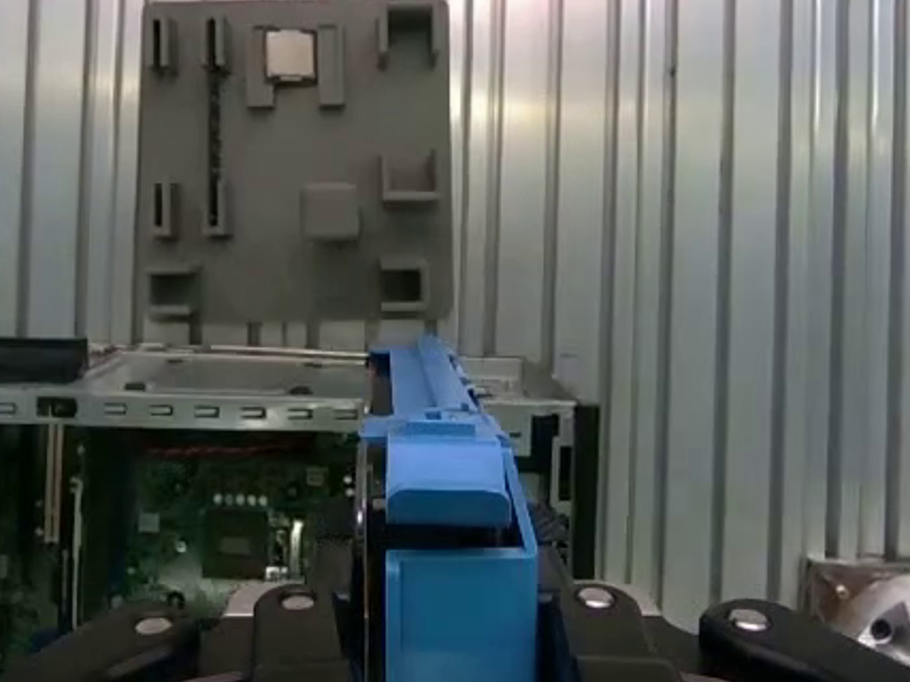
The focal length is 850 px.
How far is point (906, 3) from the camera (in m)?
0.583
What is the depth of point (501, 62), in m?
0.582
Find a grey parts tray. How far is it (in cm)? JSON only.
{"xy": [293, 114], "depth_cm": 57.0}
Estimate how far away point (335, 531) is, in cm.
14.4
